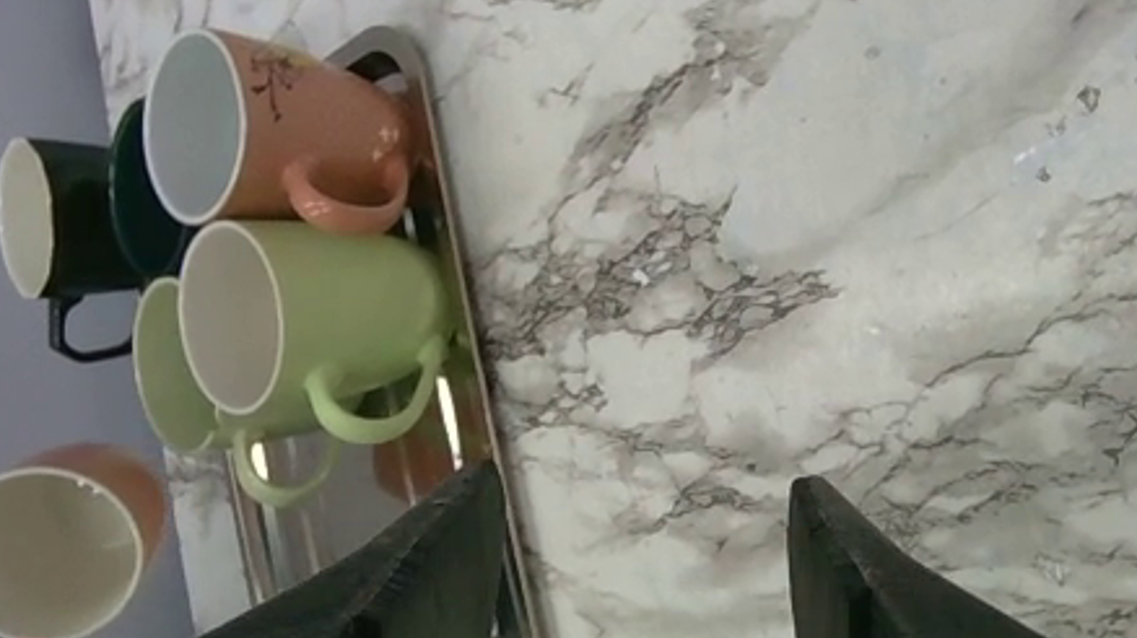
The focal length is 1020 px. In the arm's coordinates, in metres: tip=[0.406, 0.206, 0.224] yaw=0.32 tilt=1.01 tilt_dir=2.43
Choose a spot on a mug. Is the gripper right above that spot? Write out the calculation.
Mug: pixel (45, 548)
Where the gripper would land: (1098, 392)
Offset right in the picture ≈ -0.426 m
Offset up in the picture ≈ -0.079 m
Picture right, in the arm's axes = (cos(yaw), sin(yaw)) = (cos(0.32), sin(0.32)) = (0.949, 0.315)
Picture up, in the arm's axes = (-sin(yaw), cos(yaw)) = (-0.315, 0.949)
Move = offset right × picture right + offset up × picture up = -0.426 × (0.949, 0.315) + (-0.079) × (-0.315, 0.949) = (-0.379, -0.209) m
Goal = tip + move = (0.406, 0.206) + (-0.379, -0.209) = (0.027, -0.003) m
Length of the move = √((-0.379)² + (-0.209)²) = 0.433 m
Lined up (within 0.02 m)? 0.433 ≥ 0.02, so no
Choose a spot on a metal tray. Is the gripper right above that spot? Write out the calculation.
Metal tray: pixel (375, 483)
Where the gripper would land: (1098, 392)
Offset right in the picture ≈ -0.376 m
Offset up in the picture ≈ -0.064 m
Picture right, in the arm's axes = (cos(yaw), sin(yaw)) = (cos(0.32), sin(0.32)) = (0.949, 0.315)
Picture up, in the arm's axes = (-sin(yaw), cos(yaw)) = (-0.315, 0.949)
Move = offset right × picture right + offset up × picture up = -0.376 × (0.949, 0.315) + (-0.064) × (-0.315, 0.949) = (-0.337, -0.179) m
Goal = tip + move = (0.406, 0.206) + (-0.337, -0.179) = (0.069, 0.027) m
Length of the move = √((-0.337)² + (-0.179)²) = 0.382 m
Lined up (within 0.02 m)? 0.382 ≥ 0.02, so no
